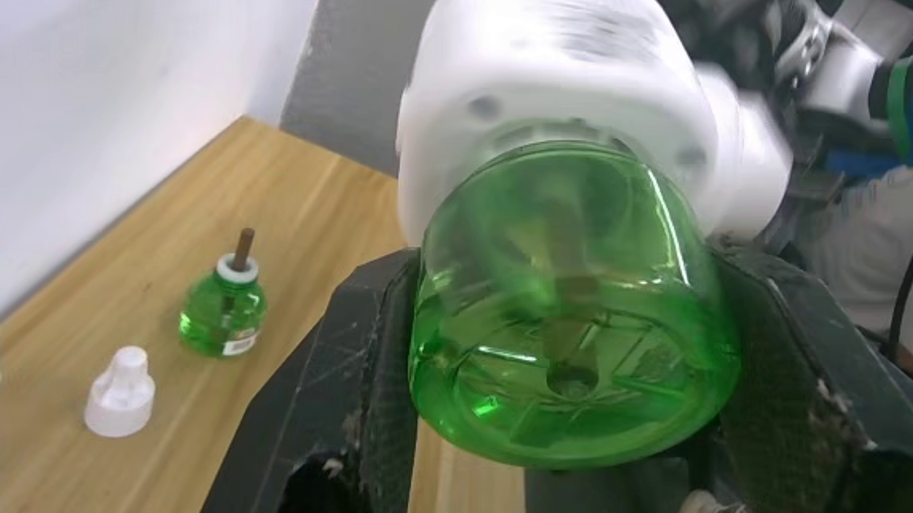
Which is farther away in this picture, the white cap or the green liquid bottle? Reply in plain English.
The white cap, it's more distant.
